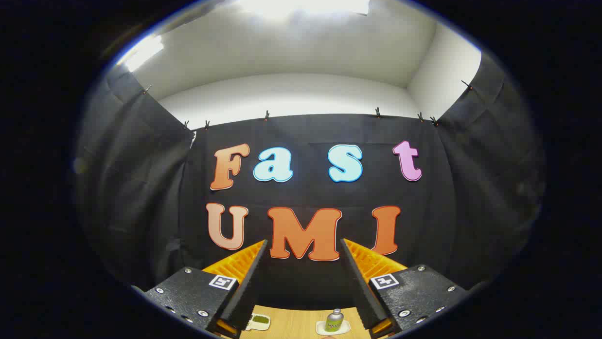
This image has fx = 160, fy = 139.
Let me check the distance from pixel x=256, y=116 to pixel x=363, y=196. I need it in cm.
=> Somewhere around 98.7 centimetres.
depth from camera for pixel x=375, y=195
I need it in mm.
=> 736 millimetres or so.
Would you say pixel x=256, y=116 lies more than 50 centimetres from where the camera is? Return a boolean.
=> true
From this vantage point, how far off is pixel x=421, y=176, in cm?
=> Pixel x=421, y=176 sits about 73.5 centimetres away.
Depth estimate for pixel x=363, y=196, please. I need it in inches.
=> Approximately 29.2 inches.
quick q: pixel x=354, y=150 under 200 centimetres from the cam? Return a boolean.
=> true
